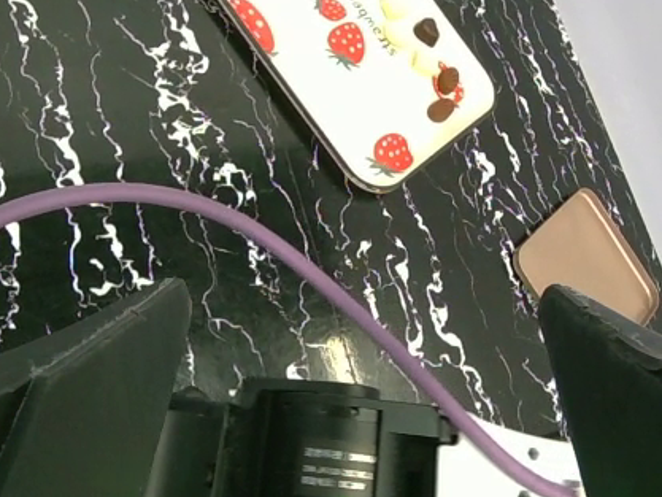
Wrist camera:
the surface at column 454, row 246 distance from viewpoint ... 67.1 cm.
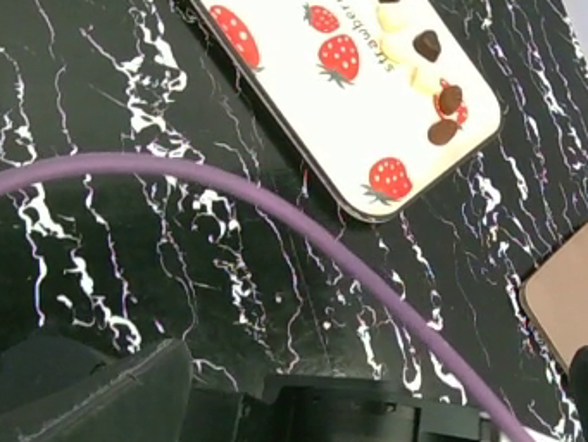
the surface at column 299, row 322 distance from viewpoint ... 57.8 cm.
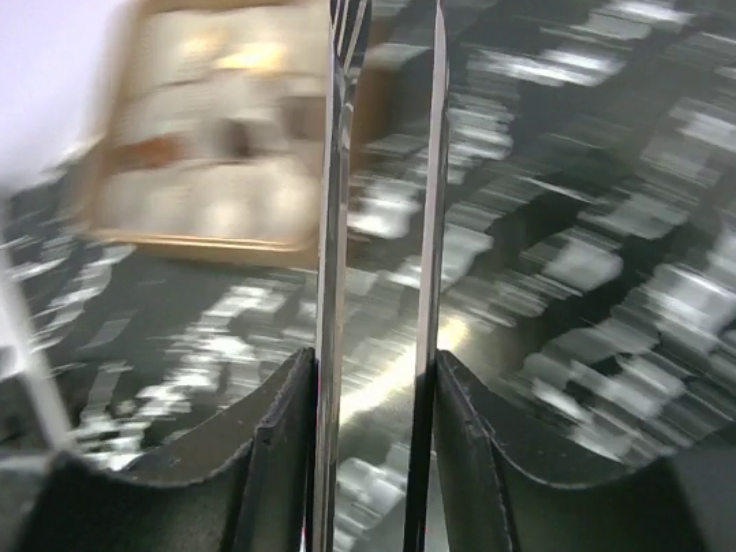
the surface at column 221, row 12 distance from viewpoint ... 39.7 cm.
